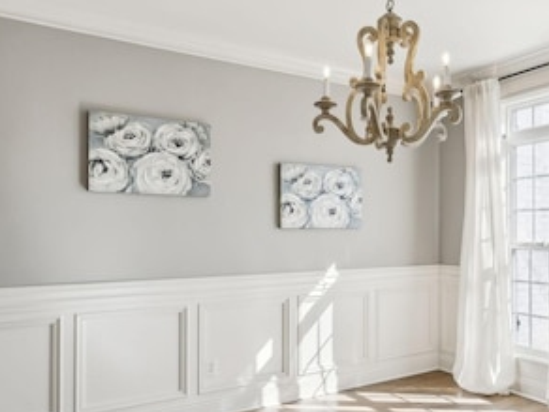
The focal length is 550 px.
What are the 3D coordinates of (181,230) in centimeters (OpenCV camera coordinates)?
(-61, 18, 404)

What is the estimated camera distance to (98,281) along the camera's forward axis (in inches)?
149

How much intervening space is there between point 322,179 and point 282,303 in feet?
3.45

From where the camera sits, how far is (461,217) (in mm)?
4882

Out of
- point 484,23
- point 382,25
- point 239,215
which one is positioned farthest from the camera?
point 239,215

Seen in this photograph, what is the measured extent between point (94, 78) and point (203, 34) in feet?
2.56

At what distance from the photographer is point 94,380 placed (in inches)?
147

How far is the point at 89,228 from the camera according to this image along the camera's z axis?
378 cm

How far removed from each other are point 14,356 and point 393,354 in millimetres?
2939

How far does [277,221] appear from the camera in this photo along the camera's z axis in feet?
14.4

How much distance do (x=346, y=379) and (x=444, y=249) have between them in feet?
5.08

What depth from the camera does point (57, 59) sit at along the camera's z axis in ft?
12.3

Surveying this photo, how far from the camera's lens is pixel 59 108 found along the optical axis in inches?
147

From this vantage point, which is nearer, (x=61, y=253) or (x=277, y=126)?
(x=61, y=253)

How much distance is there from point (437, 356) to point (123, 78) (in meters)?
3.62

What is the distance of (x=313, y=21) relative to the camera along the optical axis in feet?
12.1

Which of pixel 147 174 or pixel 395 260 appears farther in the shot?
pixel 395 260

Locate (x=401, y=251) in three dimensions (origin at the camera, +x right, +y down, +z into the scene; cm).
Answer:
(119, 42, 494)

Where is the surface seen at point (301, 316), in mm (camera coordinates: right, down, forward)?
(246, 899, 4432)

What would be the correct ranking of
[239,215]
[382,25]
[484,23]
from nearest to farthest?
[382,25] < [484,23] < [239,215]

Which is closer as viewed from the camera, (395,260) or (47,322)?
(47,322)

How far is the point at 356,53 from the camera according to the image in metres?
4.29

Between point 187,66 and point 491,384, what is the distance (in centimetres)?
341
